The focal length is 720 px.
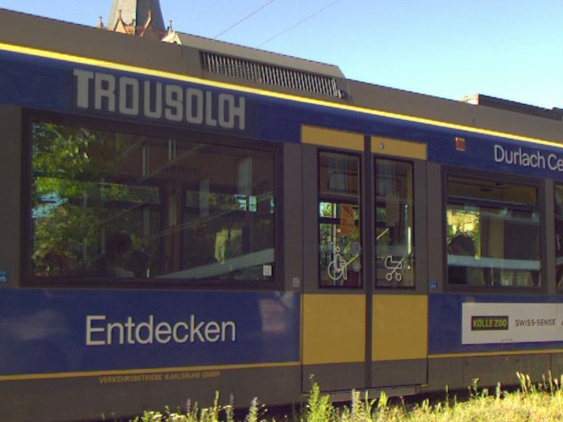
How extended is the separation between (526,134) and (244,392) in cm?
453

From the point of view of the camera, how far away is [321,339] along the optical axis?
656cm

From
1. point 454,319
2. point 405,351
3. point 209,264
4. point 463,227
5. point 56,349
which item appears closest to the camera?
point 56,349

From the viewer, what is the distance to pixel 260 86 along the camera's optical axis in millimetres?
6500

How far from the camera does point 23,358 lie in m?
5.12

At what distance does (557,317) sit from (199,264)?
463 cm

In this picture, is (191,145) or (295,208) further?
(191,145)

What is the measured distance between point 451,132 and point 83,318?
4334mm

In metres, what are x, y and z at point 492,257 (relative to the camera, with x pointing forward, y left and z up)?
(10.71, -3.10, -0.68)

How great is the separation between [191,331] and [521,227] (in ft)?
13.9

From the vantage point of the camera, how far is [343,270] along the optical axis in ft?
22.3

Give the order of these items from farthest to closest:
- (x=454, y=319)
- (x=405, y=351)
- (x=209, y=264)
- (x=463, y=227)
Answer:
(x=463, y=227)
(x=454, y=319)
(x=405, y=351)
(x=209, y=264)

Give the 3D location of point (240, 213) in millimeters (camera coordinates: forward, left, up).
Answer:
(6197, 354, -19)

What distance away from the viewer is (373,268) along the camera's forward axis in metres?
7.12

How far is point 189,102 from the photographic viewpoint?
19.9 feet

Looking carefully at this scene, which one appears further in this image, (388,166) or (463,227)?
(463,227)

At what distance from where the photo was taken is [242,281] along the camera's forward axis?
6.15 m

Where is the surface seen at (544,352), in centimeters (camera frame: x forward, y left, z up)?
(831, -302, -157)

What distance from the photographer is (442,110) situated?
7.92m

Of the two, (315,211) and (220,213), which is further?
(315,211)

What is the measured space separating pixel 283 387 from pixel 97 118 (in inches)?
107

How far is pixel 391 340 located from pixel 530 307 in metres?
2.08

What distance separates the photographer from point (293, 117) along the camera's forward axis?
261 inches
